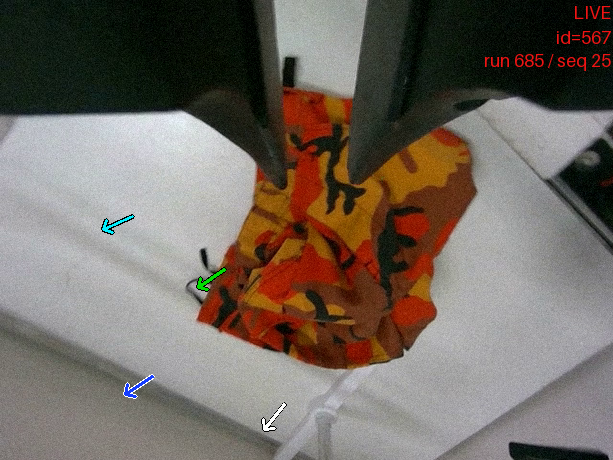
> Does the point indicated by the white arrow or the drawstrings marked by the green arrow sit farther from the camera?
The point indicated by the white arrow
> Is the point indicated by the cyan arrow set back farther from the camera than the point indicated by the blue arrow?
No
